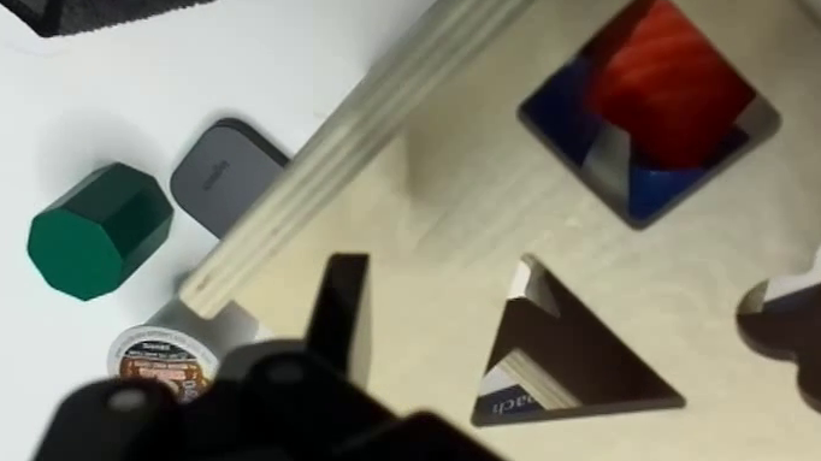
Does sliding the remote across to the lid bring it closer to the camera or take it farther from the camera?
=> Closer.
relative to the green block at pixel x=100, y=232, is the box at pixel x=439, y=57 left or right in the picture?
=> Right.
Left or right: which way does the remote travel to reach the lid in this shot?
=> Right.
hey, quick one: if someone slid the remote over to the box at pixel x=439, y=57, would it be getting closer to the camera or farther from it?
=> Closer.
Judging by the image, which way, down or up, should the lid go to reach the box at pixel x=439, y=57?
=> Up.
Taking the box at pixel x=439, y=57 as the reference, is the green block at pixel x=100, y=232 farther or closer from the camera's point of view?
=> Farther.
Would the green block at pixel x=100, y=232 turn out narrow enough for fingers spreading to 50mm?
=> Yes.
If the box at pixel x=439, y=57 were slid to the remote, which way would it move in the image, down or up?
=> Down.
